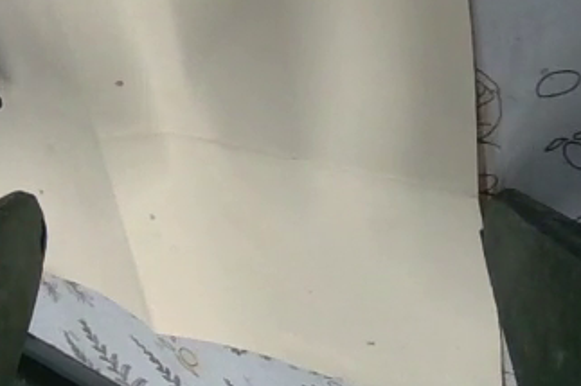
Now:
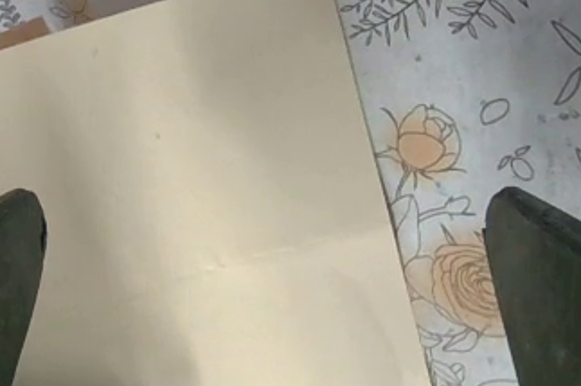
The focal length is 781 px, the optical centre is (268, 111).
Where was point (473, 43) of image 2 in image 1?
out of view
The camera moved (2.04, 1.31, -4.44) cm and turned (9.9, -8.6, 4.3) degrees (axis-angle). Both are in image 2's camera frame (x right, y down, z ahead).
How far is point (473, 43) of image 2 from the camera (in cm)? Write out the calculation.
Match in image 1: out of view, so can't triangulate
Estimated depth ≈ 16.4 cm
